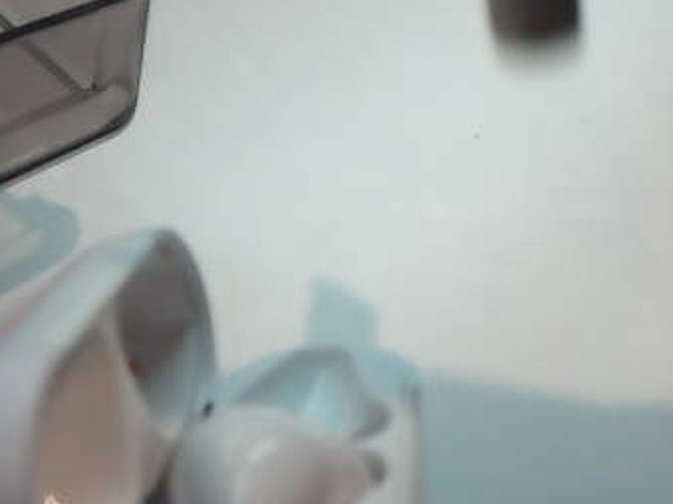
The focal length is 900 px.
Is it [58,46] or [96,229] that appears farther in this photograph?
[96,229]

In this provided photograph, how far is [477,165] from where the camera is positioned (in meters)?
0.317

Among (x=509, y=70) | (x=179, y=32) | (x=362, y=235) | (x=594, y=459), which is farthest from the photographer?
(x=509, y=70)

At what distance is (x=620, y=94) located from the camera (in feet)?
1.199

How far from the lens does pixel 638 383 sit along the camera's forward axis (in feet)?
0.885

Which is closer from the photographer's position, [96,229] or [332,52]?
[96,229]

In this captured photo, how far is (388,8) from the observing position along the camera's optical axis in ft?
1.199

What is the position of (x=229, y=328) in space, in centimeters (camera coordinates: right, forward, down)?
(-2.9, 25.2, 2.1)

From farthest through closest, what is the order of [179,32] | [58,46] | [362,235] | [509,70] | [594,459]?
[509,70] > [179,32] > [362,235] > [594,459] > [58,46]

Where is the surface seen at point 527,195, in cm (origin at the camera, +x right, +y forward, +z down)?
(6.7, 31.3, -2.0)

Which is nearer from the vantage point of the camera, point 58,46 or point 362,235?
point 58,46

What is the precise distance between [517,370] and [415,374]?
0.106 feet

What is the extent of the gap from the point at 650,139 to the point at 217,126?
0.171m

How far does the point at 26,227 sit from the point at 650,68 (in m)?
0.265

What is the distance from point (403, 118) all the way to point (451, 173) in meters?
0.030

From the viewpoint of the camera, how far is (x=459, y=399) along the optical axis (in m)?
0.252

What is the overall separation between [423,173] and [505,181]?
3.1 centimetres

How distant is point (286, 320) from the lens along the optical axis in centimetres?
25.7

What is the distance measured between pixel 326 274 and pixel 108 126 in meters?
0.083

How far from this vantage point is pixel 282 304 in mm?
260

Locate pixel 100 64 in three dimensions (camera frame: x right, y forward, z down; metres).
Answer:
(-0.049, 0.194, -0.039)

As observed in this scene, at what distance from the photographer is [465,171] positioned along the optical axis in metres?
0.314

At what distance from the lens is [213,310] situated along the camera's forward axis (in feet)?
0.835
